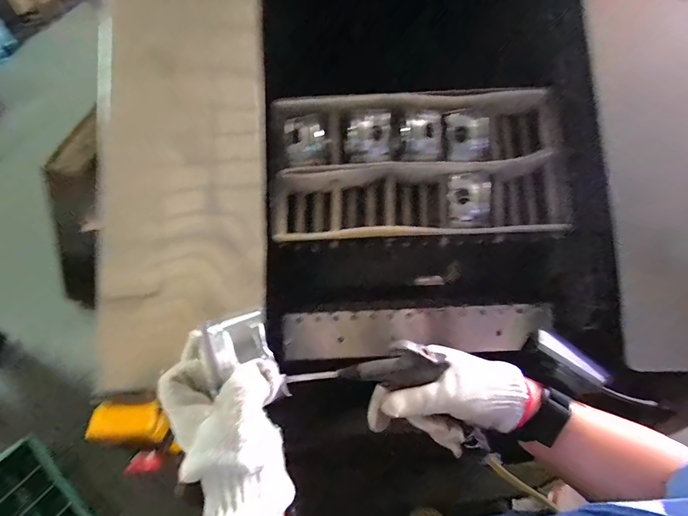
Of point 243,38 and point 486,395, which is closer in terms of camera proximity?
point 486,395

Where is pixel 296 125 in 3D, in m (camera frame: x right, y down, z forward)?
(-0.069, -0.191, 0.534)

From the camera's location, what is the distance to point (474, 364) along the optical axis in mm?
352

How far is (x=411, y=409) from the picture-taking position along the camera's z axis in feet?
1.030

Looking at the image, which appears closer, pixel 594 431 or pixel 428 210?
pixel 594 431

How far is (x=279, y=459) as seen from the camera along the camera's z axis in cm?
30.0

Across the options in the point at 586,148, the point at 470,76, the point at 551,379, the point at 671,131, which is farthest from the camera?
the point at 470,76

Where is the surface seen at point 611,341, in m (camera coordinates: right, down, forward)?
(0.397, 0.124, 0.547)

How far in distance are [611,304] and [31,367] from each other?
6.719ft

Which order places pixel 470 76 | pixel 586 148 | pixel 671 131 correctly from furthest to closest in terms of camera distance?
pixel 470 76 → pixel 671 131 → pixel 586 148

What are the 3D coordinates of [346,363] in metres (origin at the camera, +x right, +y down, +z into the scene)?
(0.004, 0.164, 0.576)

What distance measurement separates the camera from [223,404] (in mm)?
260

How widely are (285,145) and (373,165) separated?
0.436 ft

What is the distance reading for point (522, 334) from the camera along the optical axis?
0.568m

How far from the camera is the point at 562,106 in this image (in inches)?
19.78

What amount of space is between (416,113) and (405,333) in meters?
0.330

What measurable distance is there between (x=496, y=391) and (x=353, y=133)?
0.380 m

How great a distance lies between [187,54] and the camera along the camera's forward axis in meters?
0.482

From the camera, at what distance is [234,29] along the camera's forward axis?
48.6cm

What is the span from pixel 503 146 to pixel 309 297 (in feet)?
1.507

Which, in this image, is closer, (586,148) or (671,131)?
(586,148)

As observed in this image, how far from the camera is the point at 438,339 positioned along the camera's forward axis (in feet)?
1.924

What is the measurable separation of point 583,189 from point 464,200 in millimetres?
148
